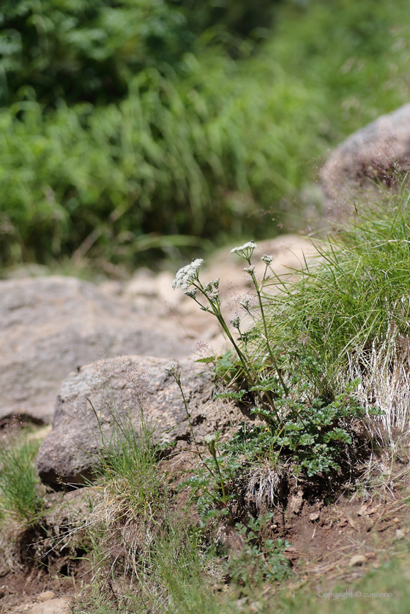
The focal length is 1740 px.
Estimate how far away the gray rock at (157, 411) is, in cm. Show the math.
Edges: (37, 471), (242, 414)
True size ≈ 28.7 cm
Size in the image = √((242 - 37)² + (471 - 414)²) = 213 px
Distance = focal length × true size / size in the image = 1740 × 28.7 / 213 = 234.5 cm
